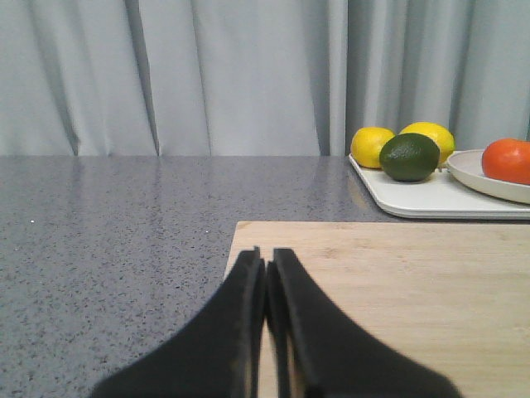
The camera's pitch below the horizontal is 20°.
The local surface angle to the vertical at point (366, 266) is 89°.
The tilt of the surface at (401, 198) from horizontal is 0°.
